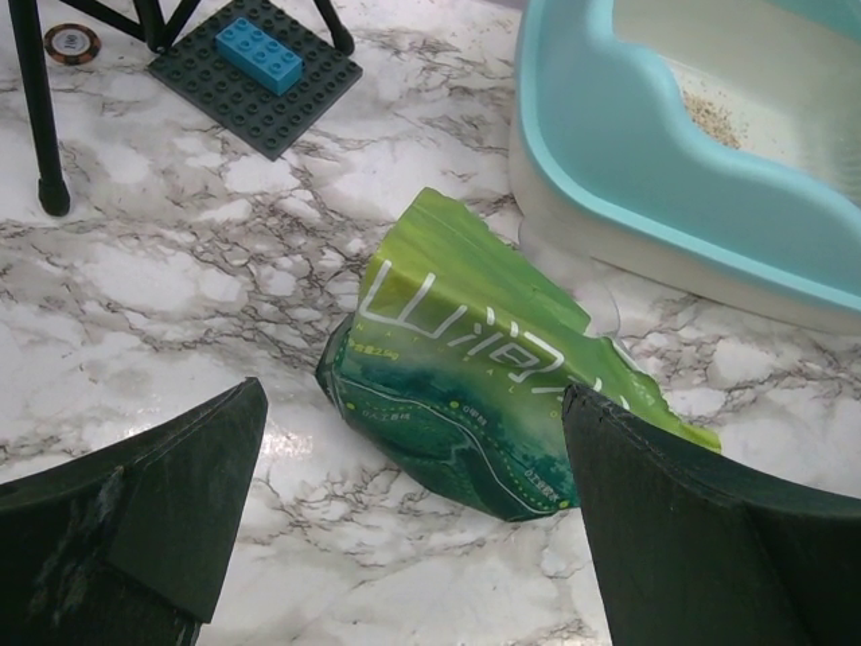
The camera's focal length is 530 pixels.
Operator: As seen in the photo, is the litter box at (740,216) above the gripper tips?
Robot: yes
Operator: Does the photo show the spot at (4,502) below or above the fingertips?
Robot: below
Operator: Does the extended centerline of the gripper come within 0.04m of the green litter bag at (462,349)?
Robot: no
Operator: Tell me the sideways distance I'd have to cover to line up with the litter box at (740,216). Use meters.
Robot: 0.23m right
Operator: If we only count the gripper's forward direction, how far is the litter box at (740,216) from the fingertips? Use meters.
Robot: 0.22m
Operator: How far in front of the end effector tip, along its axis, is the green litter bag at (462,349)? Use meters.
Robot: 0.07m
